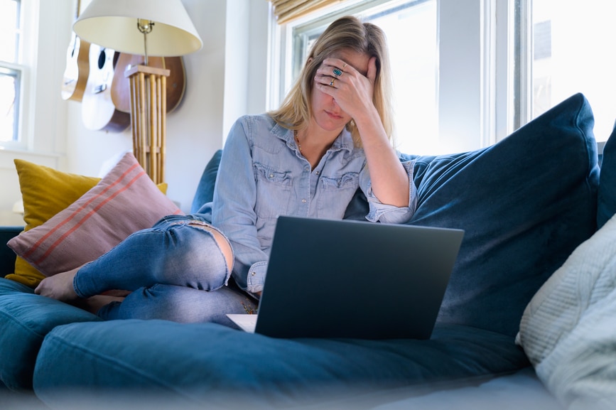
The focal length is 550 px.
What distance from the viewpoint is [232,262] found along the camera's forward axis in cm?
117

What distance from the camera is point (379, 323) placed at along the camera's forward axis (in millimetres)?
801

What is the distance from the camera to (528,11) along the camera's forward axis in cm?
165

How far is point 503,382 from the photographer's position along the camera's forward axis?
74cm

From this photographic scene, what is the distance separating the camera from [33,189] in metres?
1.75

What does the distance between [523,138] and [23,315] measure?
105 centimetres

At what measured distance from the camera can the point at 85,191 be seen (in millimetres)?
1831

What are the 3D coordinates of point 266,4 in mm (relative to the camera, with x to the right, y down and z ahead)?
(-189, -919, 2525)

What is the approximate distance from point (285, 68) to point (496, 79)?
110 centimetres

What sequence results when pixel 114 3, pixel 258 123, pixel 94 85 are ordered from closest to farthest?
1. pixel 258 123
2. pixel 114 3
3. pixel 94 85

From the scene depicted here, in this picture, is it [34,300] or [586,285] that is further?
[34,300]

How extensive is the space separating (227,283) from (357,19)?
31.2 inches

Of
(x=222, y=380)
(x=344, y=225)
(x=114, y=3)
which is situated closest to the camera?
(x=222, y=380)

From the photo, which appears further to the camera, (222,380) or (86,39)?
(86,39)

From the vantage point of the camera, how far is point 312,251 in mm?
703

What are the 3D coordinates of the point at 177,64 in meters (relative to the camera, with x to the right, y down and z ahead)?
(-0.64, -0.69, 2.71)

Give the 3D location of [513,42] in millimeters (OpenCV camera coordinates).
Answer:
(623, -494, 1671)

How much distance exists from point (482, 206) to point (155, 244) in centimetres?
65

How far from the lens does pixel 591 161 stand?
3.37 ft

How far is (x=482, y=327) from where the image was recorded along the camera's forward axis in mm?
1044

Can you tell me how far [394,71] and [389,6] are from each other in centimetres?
24

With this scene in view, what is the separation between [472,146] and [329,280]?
1091 millimetres

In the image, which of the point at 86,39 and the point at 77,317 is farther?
the point at 86,39
